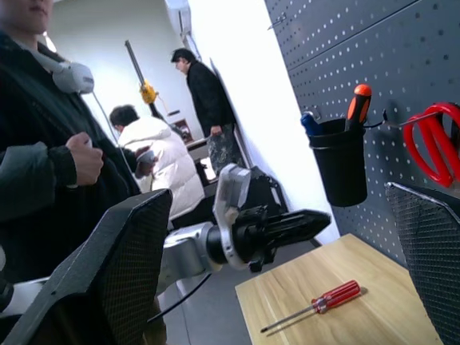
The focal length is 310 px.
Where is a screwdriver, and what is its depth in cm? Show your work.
Position in the image: (317, 303)
Endpoints: (262, 332), (360, 286)
Apparent span = sqrt((360 - 262)**2 + (332 - 286)**2) = 108 px
Physical span ~ 18.3 cm
Depth = focal length * physical span / apparent span = 310 * 18.3 / 108 = 52.5 cm
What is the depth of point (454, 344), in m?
0.073
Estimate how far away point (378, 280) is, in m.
0.547
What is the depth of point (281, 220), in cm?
36.7
